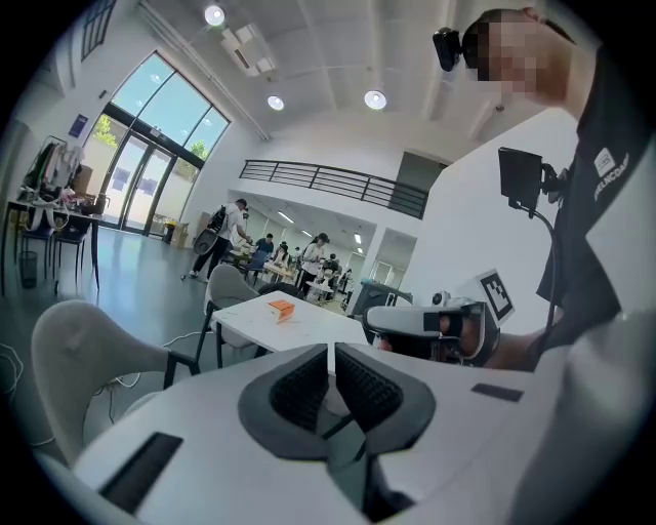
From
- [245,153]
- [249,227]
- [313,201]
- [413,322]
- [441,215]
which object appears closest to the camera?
[413,322]

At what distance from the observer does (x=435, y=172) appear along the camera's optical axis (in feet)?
11.120

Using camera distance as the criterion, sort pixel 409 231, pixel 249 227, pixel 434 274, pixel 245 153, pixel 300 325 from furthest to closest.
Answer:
1. pixel 249 227
2. pixel 245 153
3. pixel 409 231
4. pixel 434 274
5. pixel 300 325

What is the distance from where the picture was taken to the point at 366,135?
12.355 feet

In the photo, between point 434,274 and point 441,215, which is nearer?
point 434,274

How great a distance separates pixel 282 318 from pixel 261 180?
5.162 meters

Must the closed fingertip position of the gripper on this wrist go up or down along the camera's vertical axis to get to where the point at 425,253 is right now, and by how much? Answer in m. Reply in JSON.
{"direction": "up", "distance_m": 0.248}

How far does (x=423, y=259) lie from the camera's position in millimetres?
2474

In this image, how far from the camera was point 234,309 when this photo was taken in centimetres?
62.8

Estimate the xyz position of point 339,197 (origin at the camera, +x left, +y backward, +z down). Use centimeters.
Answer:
(-24.3, -370.5, -170.3)

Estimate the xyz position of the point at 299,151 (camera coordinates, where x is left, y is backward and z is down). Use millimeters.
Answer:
(975, -4268, -3660)

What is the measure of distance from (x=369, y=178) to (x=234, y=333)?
4.240 metres

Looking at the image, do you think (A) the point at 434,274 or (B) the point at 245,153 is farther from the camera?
(B) the point at 245,153

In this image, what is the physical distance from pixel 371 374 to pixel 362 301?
6.183 feet

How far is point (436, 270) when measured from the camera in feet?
6.054

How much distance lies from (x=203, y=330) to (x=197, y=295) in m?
1.450

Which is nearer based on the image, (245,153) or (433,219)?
(433,219)

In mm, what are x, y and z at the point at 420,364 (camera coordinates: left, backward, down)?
(-48, -66, 53)

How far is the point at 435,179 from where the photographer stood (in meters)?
3.258

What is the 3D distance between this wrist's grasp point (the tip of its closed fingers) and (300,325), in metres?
0.706

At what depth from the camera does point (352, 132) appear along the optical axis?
12.691 feet

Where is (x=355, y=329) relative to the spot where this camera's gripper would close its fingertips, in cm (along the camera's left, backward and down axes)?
(-15.3, -83.6, 36.6)

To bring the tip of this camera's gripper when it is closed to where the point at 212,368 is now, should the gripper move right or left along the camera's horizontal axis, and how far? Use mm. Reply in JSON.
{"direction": "left", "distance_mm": 931}

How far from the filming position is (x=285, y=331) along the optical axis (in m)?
0.631

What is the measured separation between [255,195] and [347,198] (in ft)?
10.190

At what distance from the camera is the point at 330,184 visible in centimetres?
395.4

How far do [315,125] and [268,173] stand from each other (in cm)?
230.3
